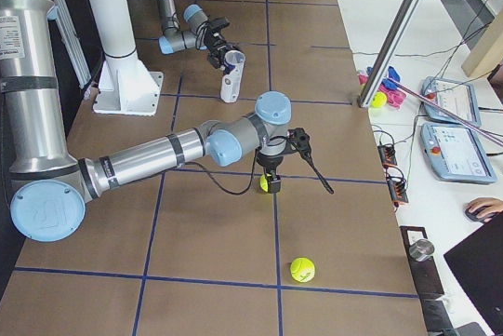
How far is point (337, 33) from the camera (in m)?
1.759
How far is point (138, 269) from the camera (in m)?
1.035
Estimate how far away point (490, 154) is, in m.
1.416
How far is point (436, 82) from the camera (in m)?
1.654
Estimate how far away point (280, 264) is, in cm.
104.4
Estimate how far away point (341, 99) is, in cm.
146.8
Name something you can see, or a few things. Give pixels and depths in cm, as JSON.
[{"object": "pink cloth", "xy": [396, 98], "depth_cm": 160.2}, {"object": "blue cloth", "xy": [393, 75], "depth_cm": 170.1}, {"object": "reacher grabber stick", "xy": [494, 136], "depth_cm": 143.0}, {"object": "aluminium frame post", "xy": [380, 68], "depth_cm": 128.2}, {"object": "black computer monitor", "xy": [478, 265], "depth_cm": 89.7}, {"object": "small metal cup", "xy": [419, 249], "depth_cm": 108.0}]
